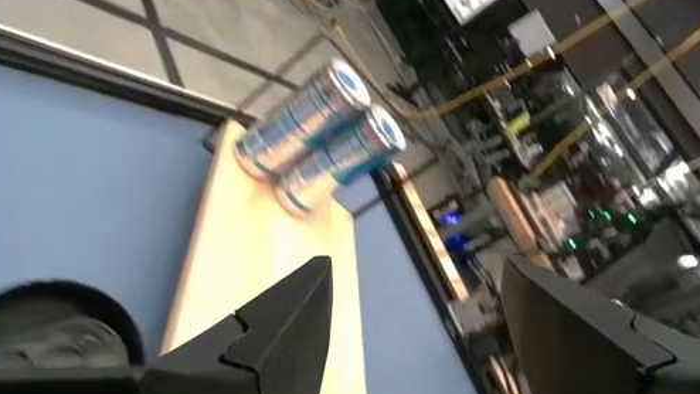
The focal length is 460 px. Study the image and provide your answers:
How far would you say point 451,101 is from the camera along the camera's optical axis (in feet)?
11.17

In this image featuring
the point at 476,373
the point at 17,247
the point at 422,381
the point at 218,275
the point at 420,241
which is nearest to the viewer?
the point at 17,247

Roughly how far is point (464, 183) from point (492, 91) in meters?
0.69

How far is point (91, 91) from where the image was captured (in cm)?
40.0

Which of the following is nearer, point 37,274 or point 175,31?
point 37,274

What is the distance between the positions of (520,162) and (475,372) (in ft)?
8.84

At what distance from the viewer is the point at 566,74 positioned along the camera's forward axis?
3.04 metres

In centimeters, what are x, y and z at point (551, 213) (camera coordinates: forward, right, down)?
(216.4, 97.1, 7.9)

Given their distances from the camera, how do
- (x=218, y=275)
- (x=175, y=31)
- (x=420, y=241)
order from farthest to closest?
1. (x=175, y=31)
2. (x=420, y=241)
3. (x=218, y=275)

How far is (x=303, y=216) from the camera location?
0.50 meters

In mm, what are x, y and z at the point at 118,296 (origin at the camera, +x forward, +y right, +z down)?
(321, -157, 68)

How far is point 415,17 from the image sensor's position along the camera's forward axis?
347.6 centimetres

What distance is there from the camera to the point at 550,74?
308.3 centimetres

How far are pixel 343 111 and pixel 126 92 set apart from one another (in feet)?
0.66

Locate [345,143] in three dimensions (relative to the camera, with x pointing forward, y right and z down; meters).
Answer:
(0.410, -0.004, -0.047)

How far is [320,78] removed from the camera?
38.8 cm

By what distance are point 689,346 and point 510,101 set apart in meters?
3.40

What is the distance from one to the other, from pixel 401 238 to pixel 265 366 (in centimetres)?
76.3

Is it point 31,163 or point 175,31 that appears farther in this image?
point 175,31

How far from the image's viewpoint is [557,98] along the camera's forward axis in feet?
10.04

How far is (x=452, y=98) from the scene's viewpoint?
133.74 inches

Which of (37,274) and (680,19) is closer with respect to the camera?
(37,274)

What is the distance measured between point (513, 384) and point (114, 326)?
69.5 centimetres
